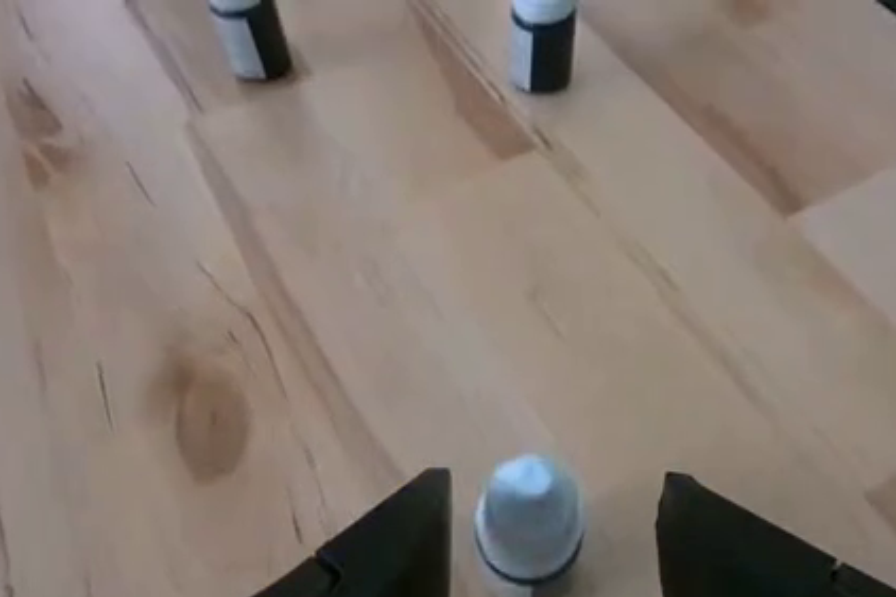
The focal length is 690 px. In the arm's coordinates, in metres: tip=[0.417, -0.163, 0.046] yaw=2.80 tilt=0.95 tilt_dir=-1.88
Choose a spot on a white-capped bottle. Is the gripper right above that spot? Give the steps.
White-capped bottle: at (527, 530)
Where the gripper would land: (568, 509)
Error right in the image ≈ -0.006 m
Error up in the image ≈ -0.003 m
Image right, in the arm's axes = (cos(yaw), sin(yaw)) = (cos(2.80), sin(2.80)) = (-0.942, 0.335)
Image up, in the arm's axes = (-sin(yaw), cos(yaw)) = (-0.335, -0.942)
Move = error right × image right + error up × image up = -0.006 × (-0.942, 0.335) + (-0.003) × (-0.335, -0.942) = (0.007, 0.001) m
Target = tip + move = (0.417, -0.163) + (0.007, 0.001) = (0.424, -0.162) m
Length of the move = √(0.007² + 0.001²) = 0.007 m
Lined up (within 0.02 m)? 0.007 < 0.02, so yes
